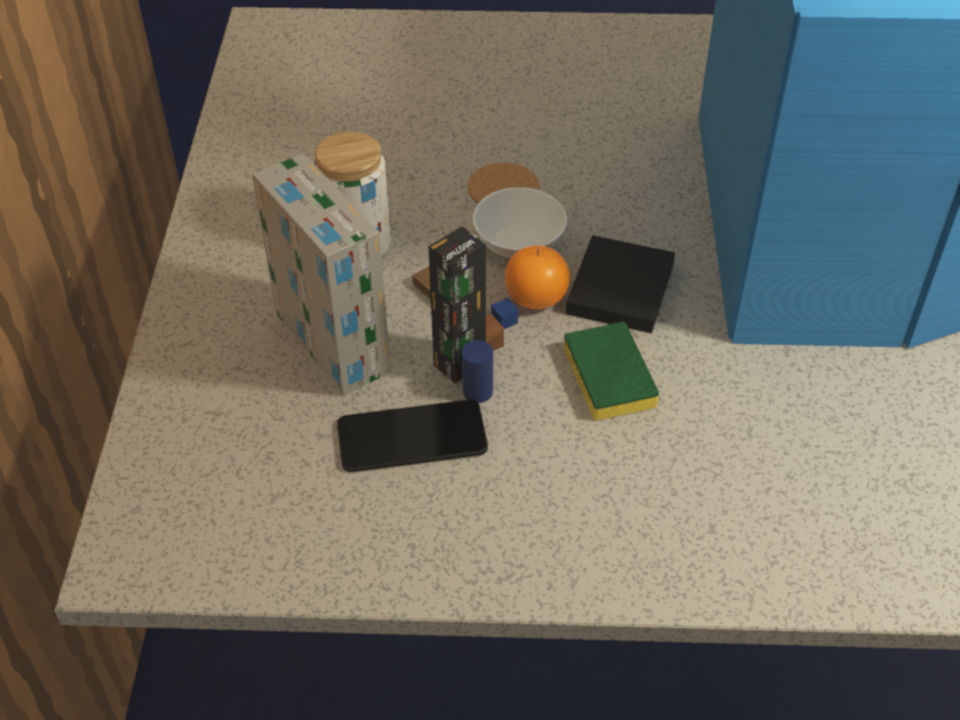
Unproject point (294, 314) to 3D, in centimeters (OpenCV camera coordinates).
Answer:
(-20.9, -5.1, 143.9)

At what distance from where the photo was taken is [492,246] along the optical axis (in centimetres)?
152.8

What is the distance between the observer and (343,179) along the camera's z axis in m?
1.46

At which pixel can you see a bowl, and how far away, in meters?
(519, 220), 1.602 meters

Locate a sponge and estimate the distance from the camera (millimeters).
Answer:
(610, 371), 1406 millimeters

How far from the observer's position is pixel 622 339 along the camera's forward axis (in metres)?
1.44

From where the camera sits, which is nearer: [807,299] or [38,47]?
[807,299]

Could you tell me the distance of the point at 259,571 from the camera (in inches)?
49.72

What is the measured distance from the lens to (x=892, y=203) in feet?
4.28

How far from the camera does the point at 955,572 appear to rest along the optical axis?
49.59 inches

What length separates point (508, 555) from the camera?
4.182 ft

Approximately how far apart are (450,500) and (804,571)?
0.36 m

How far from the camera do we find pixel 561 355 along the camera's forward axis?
1.46 metres

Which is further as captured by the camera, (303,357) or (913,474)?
(303,357)

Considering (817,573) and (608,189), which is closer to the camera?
(817,573)

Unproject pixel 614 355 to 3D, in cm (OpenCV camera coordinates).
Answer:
(15.0, -0.5, 142.2)

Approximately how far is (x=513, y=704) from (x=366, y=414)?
2.560 ft

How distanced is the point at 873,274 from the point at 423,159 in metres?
0.62

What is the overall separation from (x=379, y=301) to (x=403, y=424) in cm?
13.7
